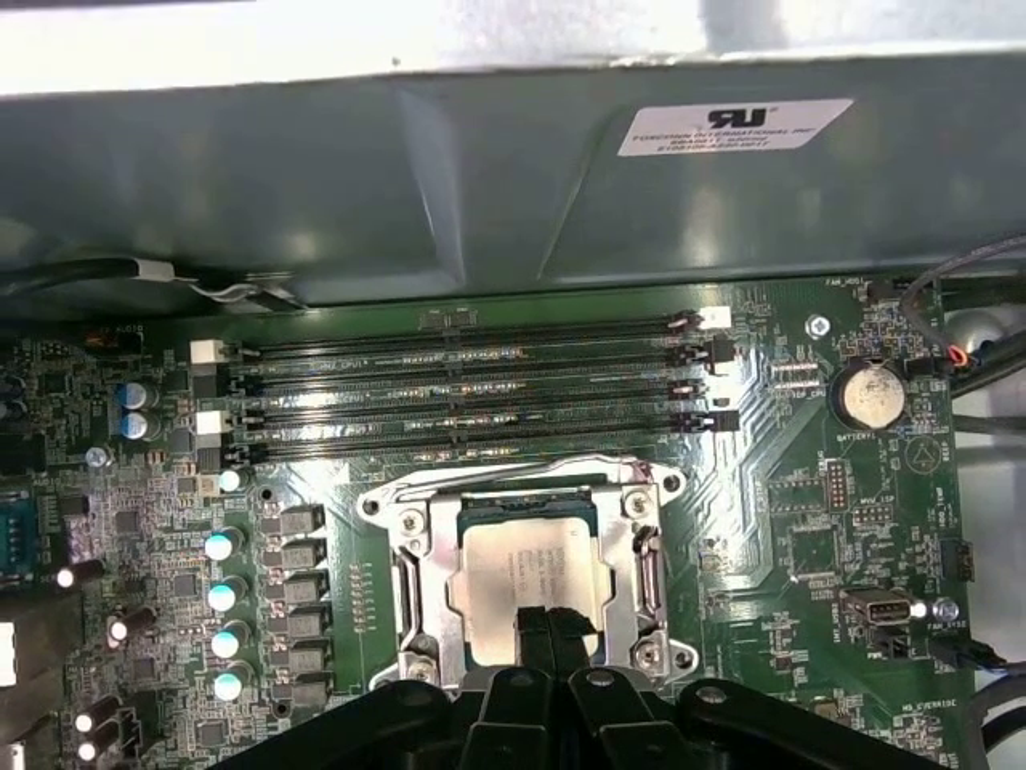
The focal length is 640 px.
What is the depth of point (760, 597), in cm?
20.2
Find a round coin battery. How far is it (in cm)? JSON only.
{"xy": [871, 392], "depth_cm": 19.9}
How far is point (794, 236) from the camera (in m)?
0.16
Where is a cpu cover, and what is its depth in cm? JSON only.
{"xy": [618, 502], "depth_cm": 19.5}
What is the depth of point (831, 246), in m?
0.17
